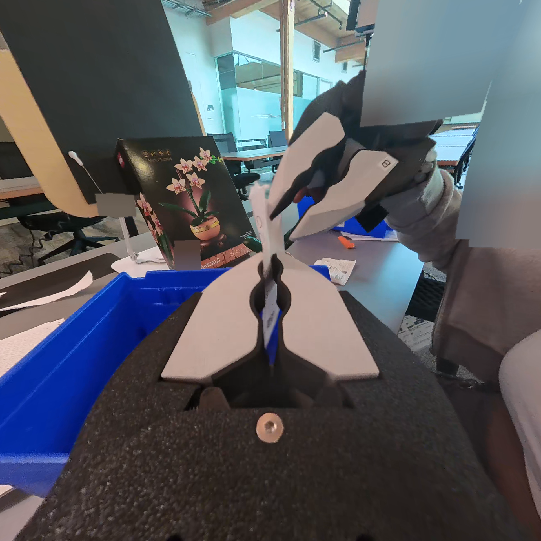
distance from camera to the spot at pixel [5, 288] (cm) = 47
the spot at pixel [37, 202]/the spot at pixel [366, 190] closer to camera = spot at pixel [366, 190]
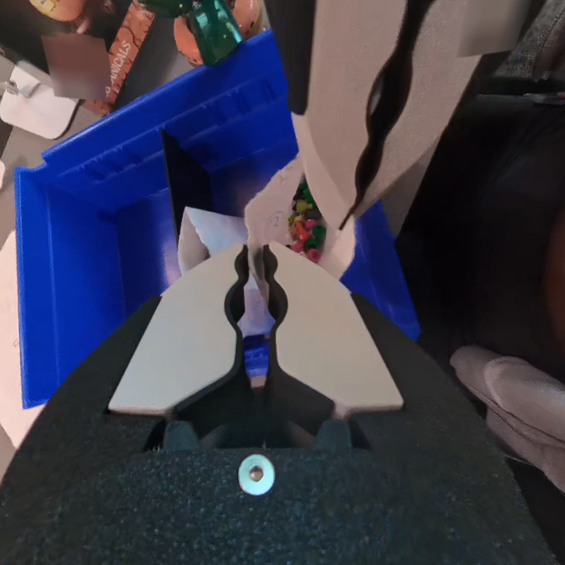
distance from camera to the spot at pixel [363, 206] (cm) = 13
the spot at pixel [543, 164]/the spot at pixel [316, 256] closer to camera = spot at pixel [316, 256]
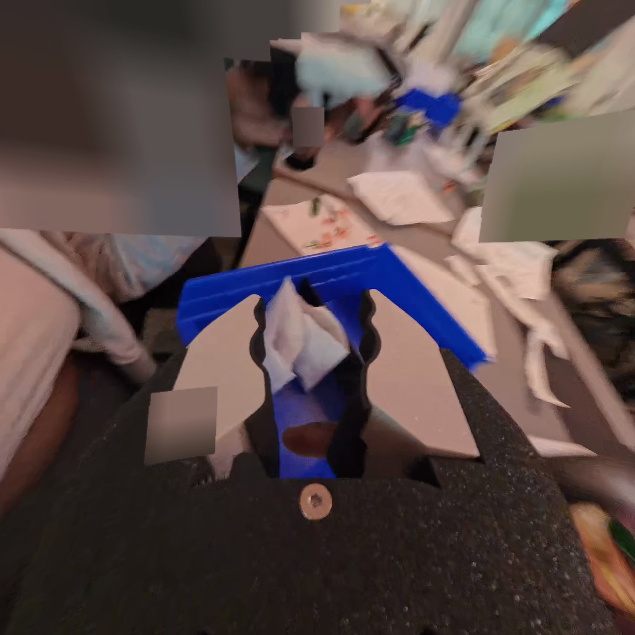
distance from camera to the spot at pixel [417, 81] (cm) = 129
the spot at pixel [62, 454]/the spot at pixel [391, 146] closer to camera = spot at pixel [62, 454]
